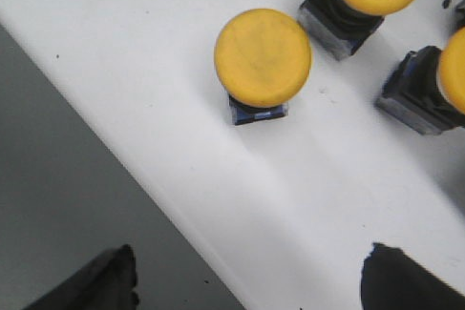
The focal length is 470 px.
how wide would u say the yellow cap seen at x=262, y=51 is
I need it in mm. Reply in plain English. A grasp on the yellow cap seen at x=262, y=51 requires a jaw opening of about 37 mm.
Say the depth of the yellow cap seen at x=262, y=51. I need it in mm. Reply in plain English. In camera coordinates, the yellow cap seen at x=262, y=51 has a depth of 180 mm.
